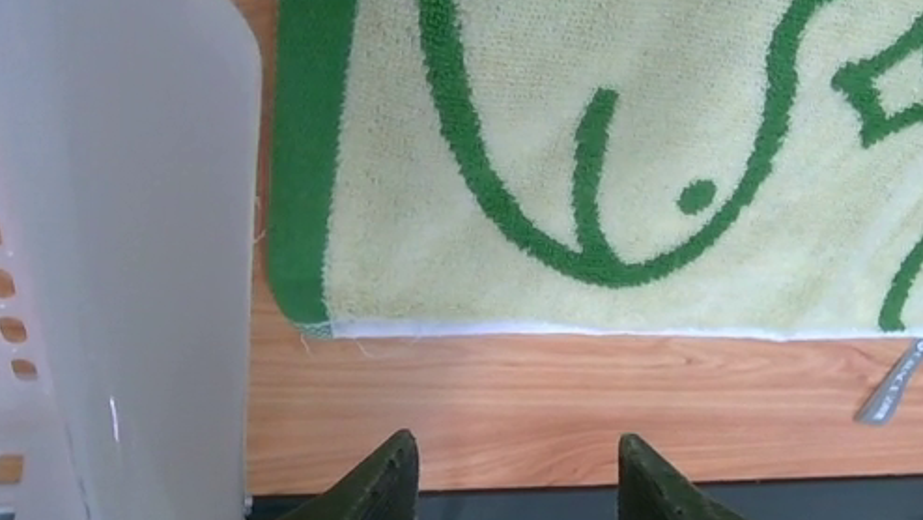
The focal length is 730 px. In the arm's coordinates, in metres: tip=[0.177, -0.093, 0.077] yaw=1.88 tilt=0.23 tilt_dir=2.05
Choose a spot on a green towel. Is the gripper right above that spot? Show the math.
Green towel: at (780, 116)
Where the gripper would land: (459, 232)
Offset right in the picture ≈ 0.086 m
Offset up in the picture ≈ 0.024 m
Picture right, in the arm's axes = (cos(yaw), sin(yaw)) = (cos(1.88), sin(1.88)) = (-0.304, 0.953)
Picture up, in the arm's axes = (-sin(yaw), cos(yaw)) = (-0.953, -0.304)
Move = offset right × picture right + offset up × picture up = 0.086 × (-0.304, 0.953) + 0.024 × (-0.953, -0.304) = (-0.049, 0.075) m
Goal = tip + move = (0.177, -0.093) + (-0.049, 0.075) = (0.128, -0.018) m
Distance to move = √((-0.049)² + 0.075²) = 0.090 m
Lined up (within 0.02 m)? 0.090 ≥ 0.02, so no
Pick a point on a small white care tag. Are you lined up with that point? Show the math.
Small white care tag: at (879, 406)
Where the gripper would land: (459, 232)
Offset right in the picture ≈ 0.180 m
Offset up in the picture ≈ -0.128 m
Picture right, in the arm's axes = (cos(yaw), sin(yaw)) = (cos(1.88), sin(1.88)) = (-0.304, 0.953)
Picture up, in the arm's axes = (-sin(yaw), cos(yaw)) = (-0.953, -0.304)
Move = offset right × picture right + offset up × picture up = 0.180 × (-0.304, 0.953) + (-0.128) × (-0.953, -0.304) = (0.067, 0.210) m
Goal = tip + move = (0.177, -0.093) + (0.067, 0.210) = (0.244, 0.117) m
Distance to move = √(0.067² + 0.210²) = 0.220 m
Lined up (within 0.02 m)? 0.220 ≥ 0.02, so no
